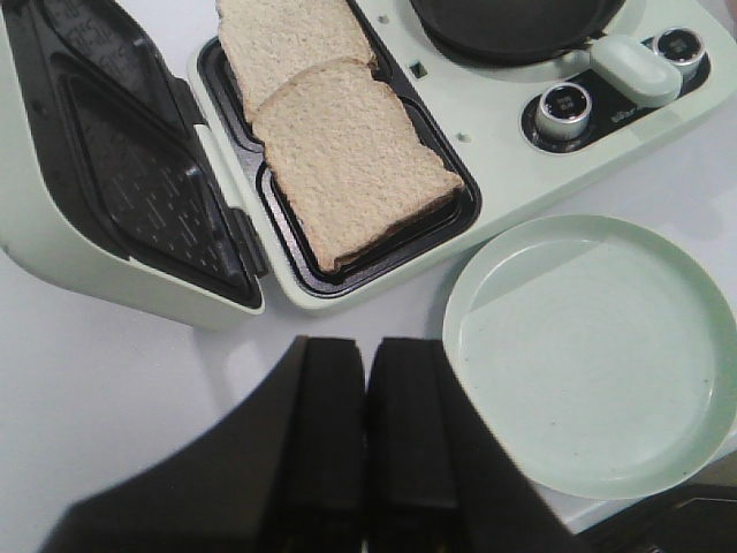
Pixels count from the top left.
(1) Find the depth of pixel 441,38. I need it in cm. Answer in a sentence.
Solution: Pixel 441,38 sits about 41.8 cm away.
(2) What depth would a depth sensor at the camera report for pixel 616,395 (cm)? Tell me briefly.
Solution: 36.5 cm, roughly.
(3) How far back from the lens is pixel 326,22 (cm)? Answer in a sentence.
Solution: It's roughly 44.0 cm from the lens.
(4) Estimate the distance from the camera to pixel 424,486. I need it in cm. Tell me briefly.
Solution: Somewhere near 7.3 cm.
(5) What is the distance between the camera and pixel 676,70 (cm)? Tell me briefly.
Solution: Roughly 33.8 cm from the viewpoint.
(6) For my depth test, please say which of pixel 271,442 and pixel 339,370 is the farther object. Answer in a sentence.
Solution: Pixel 339,370, it's more distant.
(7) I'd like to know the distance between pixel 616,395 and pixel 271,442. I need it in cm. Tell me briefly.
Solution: Around 34.1 cm.
